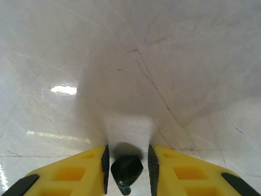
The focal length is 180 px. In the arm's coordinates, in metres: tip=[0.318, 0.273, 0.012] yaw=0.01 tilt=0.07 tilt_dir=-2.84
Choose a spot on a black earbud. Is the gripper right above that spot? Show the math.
Black earbud: pixel (127, 169)
Spot straight below the gripper: (128, 155)
Error right in the image: about 0.000 m
Error up in the image: about -0.004 m
Image right, in the arm's axes = (cos(yaw), sin(yaw)) = (cos(0.01), sin(0.01)) = (1.000, 0.010)
Image up, in the arm's axes = (-sin(yaw), cos(yaw)) = (-0.010, 1.000)
Move = error right * image right + error up * image up = 0.000 * (1.000, 0.010) + (-0.004) * (-0.010, 1.000) = (0.000, -0.004) m
Target = tip + move = (0.318, 0.273) + (0.000, -0.004) = (0.318, 0.269) m
Distance to move = sqrt(0.000^2 + (-0.004)^2) = 0.004 m
Lined up (within 0.02 m)? 0.004 < 0.02, so yes
